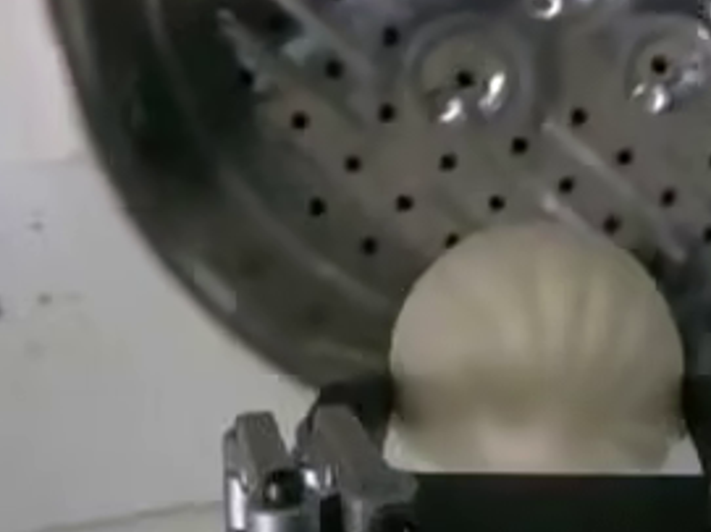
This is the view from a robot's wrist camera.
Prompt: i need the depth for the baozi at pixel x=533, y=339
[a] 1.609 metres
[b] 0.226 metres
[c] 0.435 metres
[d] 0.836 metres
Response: [b] 0.226 metres

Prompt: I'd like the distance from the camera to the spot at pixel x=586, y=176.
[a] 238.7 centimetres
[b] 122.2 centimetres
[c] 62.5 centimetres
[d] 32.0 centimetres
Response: [d] 32.0 centimetres

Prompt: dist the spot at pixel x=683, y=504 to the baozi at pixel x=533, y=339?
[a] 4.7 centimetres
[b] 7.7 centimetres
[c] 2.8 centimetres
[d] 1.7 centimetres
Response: [b] 7.7 centimetres

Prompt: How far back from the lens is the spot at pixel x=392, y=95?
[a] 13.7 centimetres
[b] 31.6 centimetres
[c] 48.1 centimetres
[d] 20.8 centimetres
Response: [b] 31.6 centimetres

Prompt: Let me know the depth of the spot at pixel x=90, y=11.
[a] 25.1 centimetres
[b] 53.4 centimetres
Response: [a] 25.1 centimetres

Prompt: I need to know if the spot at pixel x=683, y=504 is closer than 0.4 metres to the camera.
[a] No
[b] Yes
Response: [b] Yes

